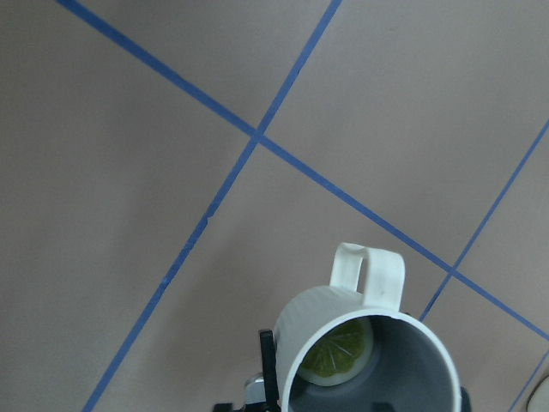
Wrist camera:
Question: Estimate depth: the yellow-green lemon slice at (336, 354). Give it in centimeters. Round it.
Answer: About 27 centimeters from the camera.

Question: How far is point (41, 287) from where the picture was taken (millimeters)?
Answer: 385 millimeters, roughly.

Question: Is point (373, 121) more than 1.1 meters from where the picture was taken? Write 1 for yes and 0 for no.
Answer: 0

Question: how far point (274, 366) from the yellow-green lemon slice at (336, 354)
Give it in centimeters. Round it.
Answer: Somewhere around 5 centimeters.

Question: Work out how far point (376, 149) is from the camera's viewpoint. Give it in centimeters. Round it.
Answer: Estimated at 50 centimeters.

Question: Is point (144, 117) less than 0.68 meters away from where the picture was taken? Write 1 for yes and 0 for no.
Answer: 1

